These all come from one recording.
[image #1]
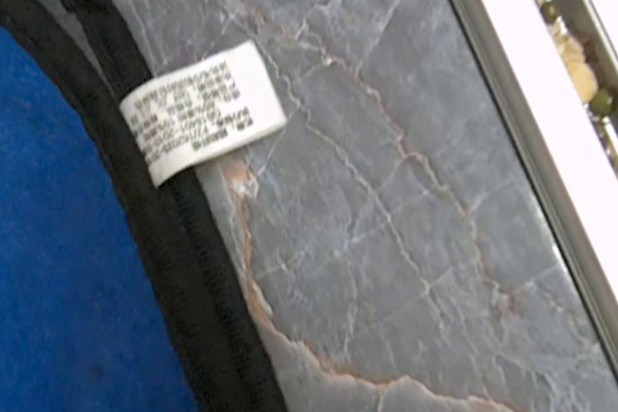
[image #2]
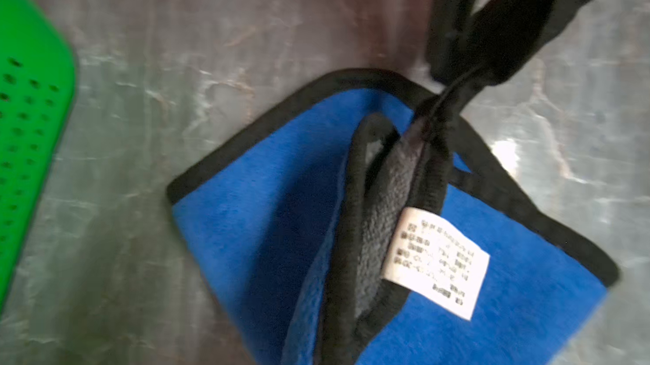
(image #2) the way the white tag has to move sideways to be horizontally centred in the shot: left.
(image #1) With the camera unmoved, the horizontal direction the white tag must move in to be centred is right.
